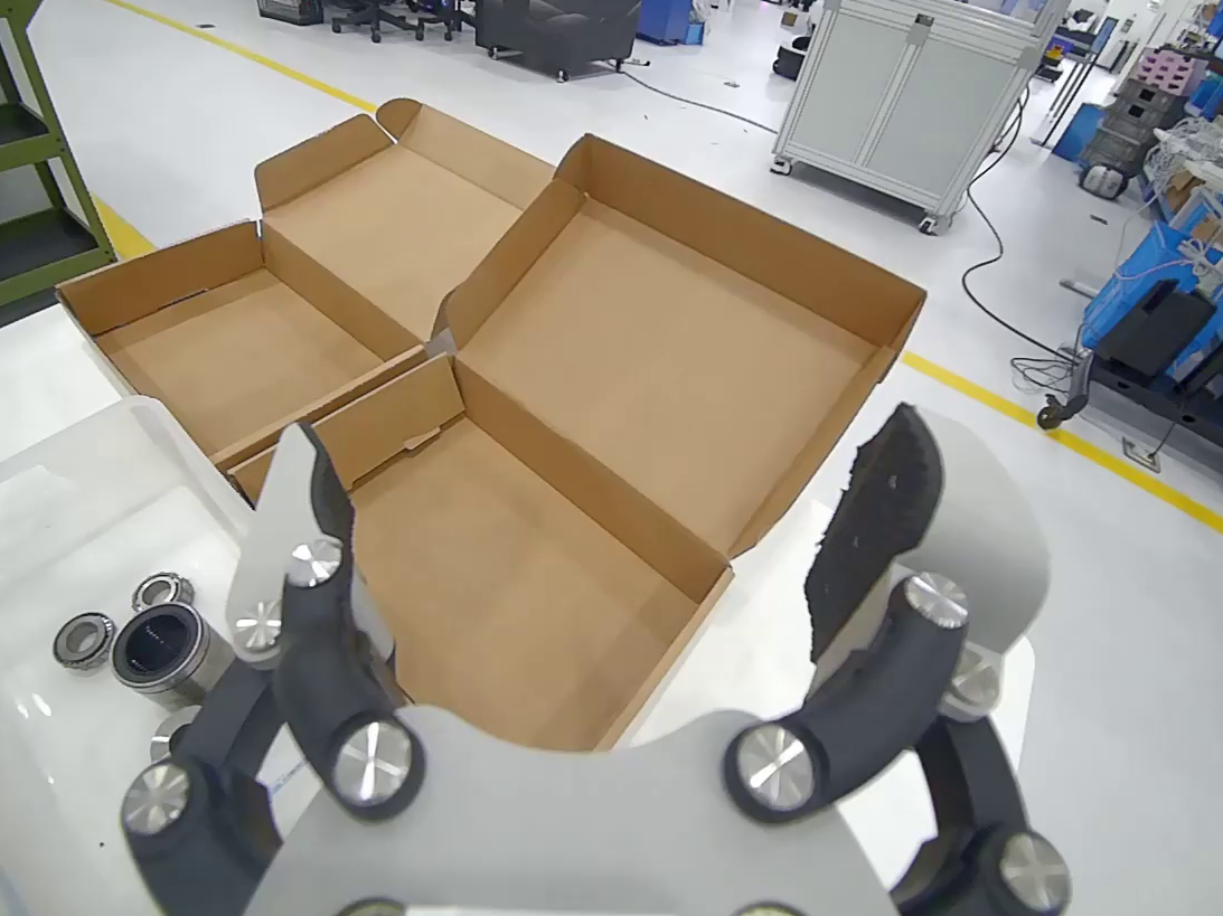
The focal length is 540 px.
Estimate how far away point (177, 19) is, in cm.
323.2
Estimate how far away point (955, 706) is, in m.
0.07
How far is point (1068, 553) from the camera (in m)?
1.24
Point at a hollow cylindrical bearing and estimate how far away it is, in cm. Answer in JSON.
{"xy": [161, 586], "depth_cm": 38.4}
